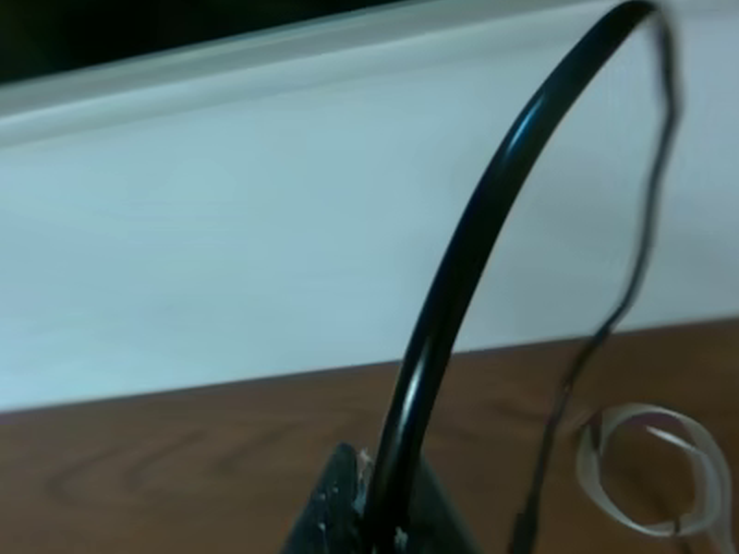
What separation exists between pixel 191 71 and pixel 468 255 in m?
0.409

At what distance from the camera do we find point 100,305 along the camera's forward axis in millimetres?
598

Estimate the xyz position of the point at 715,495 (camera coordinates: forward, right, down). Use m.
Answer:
(0.536, 0.310, 0.196)

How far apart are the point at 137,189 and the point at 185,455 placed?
0.310 meters

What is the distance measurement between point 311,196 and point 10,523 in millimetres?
489

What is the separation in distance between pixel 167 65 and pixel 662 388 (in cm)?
55.1

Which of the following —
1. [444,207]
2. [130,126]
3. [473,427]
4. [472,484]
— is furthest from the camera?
[473,427]

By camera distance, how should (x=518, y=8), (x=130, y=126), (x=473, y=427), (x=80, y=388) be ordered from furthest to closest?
(x=80, y=388) > (x=473, y=427) > (x=130, y=126) > (x=518, y=8)

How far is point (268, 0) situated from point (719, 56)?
0.337 metres

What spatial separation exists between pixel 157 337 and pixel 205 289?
0.098 m

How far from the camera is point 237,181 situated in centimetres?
49.4

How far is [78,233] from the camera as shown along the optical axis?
20.76 inches

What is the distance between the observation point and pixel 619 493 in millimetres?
550

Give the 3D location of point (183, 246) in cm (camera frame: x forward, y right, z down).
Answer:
(54.3, -16.9, -2.8)

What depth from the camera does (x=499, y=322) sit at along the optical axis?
641mm

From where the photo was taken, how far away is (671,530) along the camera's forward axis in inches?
20.56

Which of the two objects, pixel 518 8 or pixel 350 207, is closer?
pixel 518 8

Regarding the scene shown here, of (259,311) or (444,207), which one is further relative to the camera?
(259,311)

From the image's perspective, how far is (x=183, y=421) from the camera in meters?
0.680

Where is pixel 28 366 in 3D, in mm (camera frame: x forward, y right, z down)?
(666, -385, 101)

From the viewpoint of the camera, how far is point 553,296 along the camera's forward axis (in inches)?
24.18

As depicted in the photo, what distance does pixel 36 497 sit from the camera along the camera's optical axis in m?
0.646
